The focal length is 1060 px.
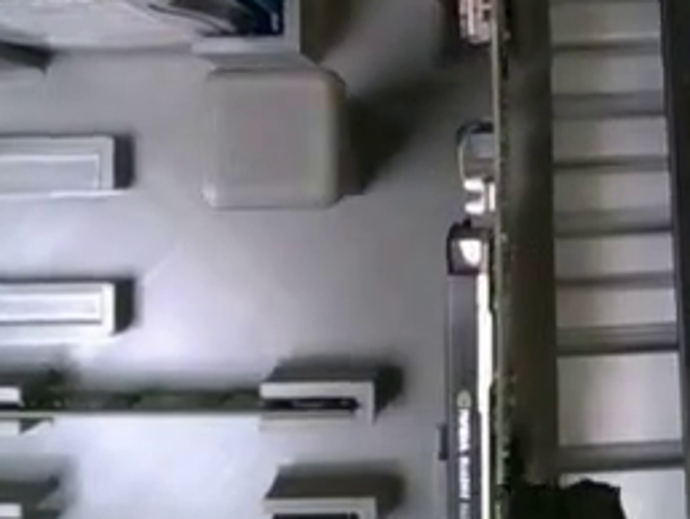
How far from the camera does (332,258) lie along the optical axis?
360 millimetres

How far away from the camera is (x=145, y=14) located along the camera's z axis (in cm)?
28.2

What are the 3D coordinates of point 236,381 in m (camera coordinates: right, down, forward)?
(-0.035, 0.040, 0.367)

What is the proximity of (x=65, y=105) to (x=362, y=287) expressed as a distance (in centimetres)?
11.8

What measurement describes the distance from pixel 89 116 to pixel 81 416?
0.10 m

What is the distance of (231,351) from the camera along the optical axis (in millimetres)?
367

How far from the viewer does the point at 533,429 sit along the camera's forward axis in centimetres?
35.1

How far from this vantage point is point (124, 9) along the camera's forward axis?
0.894 feet

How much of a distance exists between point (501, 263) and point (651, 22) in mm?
122

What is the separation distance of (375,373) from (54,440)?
110 millimetres

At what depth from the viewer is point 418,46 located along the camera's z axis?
0.35 metres

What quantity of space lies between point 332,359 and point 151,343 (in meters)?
0.06

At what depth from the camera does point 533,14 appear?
1.124 ft

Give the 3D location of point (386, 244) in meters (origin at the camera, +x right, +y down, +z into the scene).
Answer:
(0.015, -0.005, 0.358)

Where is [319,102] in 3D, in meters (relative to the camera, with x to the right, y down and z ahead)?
(-0.005, -0.032, 0.215)

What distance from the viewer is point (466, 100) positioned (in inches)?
13.79

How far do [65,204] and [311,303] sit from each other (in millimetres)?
89

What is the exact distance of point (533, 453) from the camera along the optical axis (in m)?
0.34
